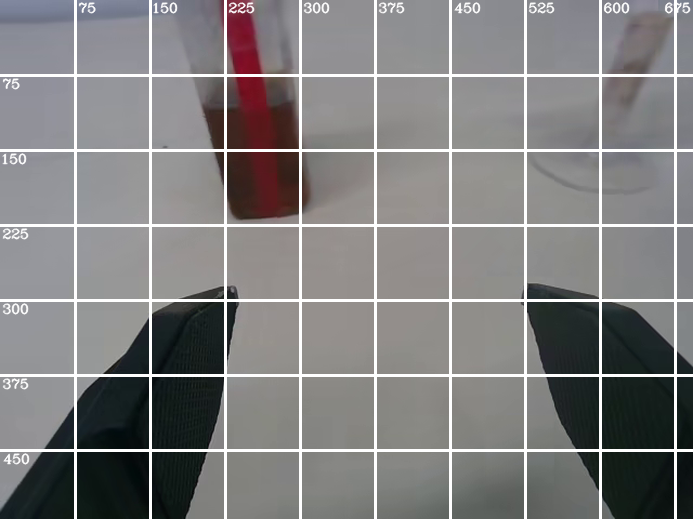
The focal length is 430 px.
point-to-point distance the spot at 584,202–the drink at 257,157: 7 inches
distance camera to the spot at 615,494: 3 inches
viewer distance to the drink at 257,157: 8 inches
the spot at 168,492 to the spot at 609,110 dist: 11 inches
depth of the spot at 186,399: 3 inches
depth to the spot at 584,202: 9 inches
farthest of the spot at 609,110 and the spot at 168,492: the spot at 609,110
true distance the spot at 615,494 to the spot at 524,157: 8 inches
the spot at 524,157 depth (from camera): 10 inches
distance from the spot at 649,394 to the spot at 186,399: 3 inches
